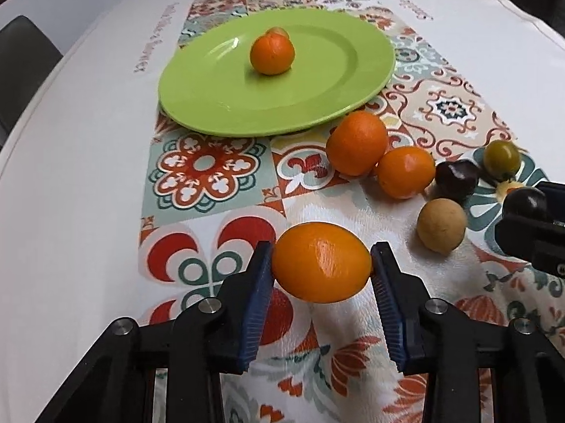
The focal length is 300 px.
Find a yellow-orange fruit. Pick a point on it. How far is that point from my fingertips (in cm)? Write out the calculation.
Where the fingertips would meet: at (321, 251), depth ≈ 13.1 cm
Yellow-orange fruit: at (321, 269), depth ≈ 10.4 cm
Forward = object depth - fingertip depth = 10.4 - 13.1 = -2.7 cm
Right of the fingertips ≈ 0.0 cm
Down from the fingertips ≈ 0.0 cm
Distance = √(forward² + right² + down²) = √((-2.7)² + 0.0² + 0.0²) = 2.7 cm
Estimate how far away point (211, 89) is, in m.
0.251
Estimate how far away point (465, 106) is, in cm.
23.4
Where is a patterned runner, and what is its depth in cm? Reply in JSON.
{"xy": [206, 162], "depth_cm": 20.7}
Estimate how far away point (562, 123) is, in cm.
22.2
